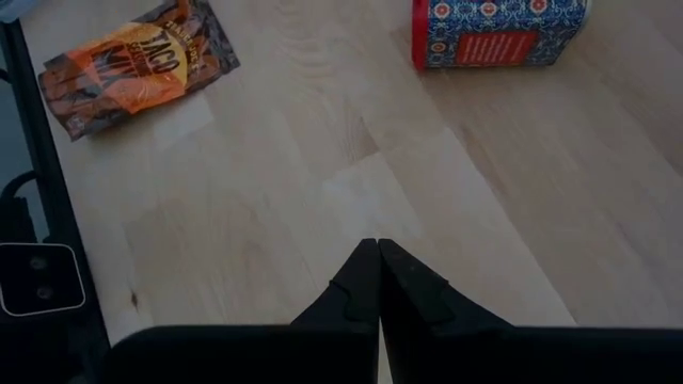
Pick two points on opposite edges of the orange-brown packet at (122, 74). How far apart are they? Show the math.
Physical span ≈ 12.6 cm
Endpoints: (51, 111), (219, 26)
Span in the image = √((219 − 51)² + (111 − 26)²) = 188 px
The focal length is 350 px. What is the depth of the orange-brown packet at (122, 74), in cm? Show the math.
Depth = focal length × physical span / span in the image = 350 × 12.6 / 188 = 23.5 cm
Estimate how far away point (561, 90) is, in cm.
20.1
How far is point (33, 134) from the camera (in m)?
0.259
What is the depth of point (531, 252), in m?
0.186
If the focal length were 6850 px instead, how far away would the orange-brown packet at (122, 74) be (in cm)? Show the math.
Depth = focal length × physical span / span in the image = 6850 × 12.6 / 188 = 459.1 cm
